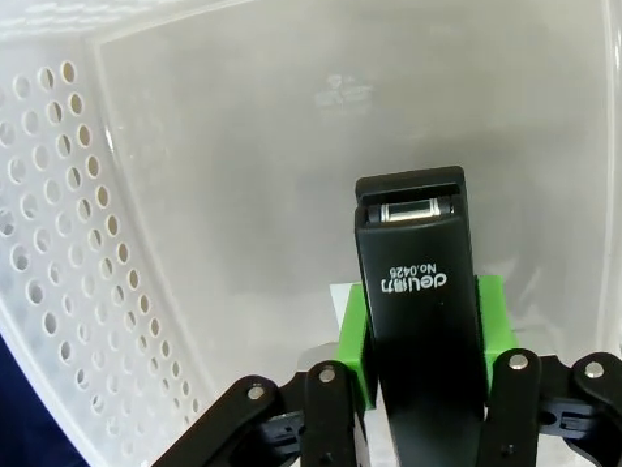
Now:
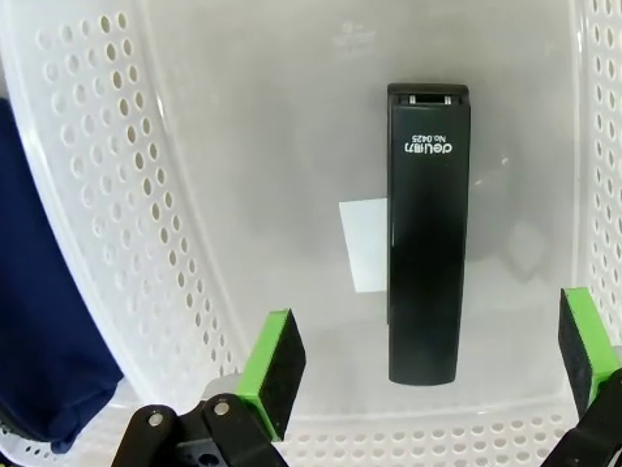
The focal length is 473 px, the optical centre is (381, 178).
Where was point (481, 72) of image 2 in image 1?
[496, 136]
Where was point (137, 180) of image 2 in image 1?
[94, 262]
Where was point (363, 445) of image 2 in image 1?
out of view
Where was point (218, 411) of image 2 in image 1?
on the gripper
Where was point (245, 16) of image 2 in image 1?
[212, 65]
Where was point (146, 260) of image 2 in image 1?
[110, 351]
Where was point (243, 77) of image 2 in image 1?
[212, 140]
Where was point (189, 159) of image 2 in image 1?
[155, 231]
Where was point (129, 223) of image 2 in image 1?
[87, 313]
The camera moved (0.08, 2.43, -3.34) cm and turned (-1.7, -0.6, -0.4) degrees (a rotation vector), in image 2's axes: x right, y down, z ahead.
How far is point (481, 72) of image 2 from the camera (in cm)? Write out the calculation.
In image 1: (496, 136)
Lens distortion: small
Corrected for the turn = (496, 136) rotated by (1.7, 0.6, 0.4) degrees = (502, 123)
Disparity in y = 123 - 72 = 51 px
Pixels from centre = 123 - 178 = -55 px
Depth = (focal length * move down - pixels from centre * move ahead) / disparity = (473 * 2.43 - (-55) * (-3.34)) / 51 = (1149.39 - 183.7) / 51 = 965.69 / 51 = 18.9 cm
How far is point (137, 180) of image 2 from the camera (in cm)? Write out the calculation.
In image 1: (94, 262)
Lens distortion: too large to triangulate
Depth ≈ 18.4 cm
